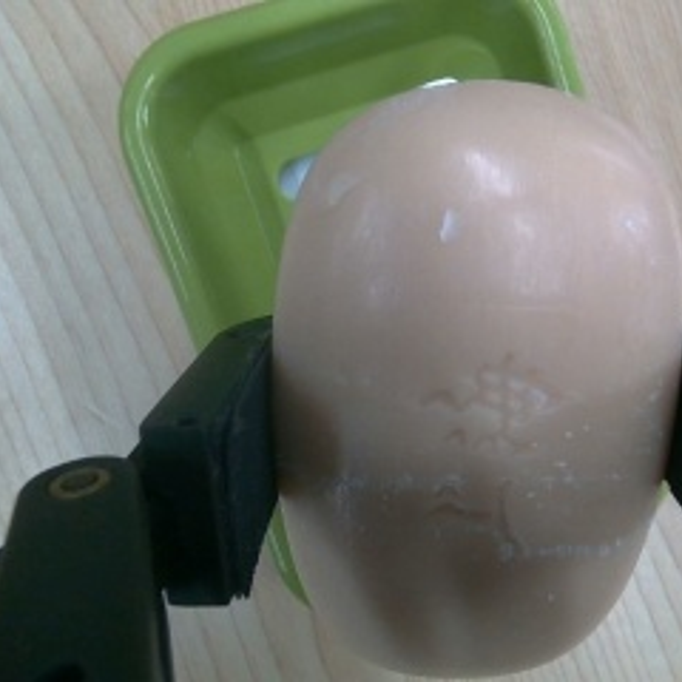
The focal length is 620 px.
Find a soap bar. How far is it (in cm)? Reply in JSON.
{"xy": [481, 319], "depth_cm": 7.3}
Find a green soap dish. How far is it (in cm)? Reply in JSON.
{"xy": [257, 78], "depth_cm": 13.9}
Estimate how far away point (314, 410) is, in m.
0.081
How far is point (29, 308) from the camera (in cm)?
15.4
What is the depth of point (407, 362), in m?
0.075
